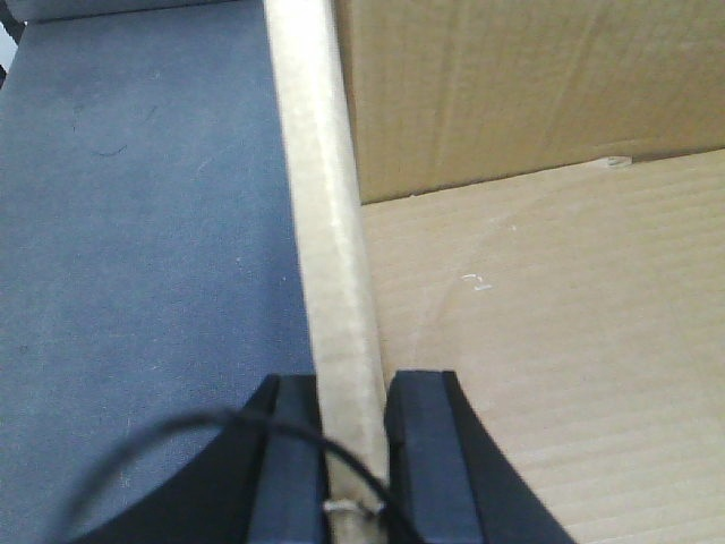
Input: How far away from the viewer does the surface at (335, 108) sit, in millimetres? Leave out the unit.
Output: 108
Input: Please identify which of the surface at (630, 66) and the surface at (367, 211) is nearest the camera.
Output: surface at (630, 66)
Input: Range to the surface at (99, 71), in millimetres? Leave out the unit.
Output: 646
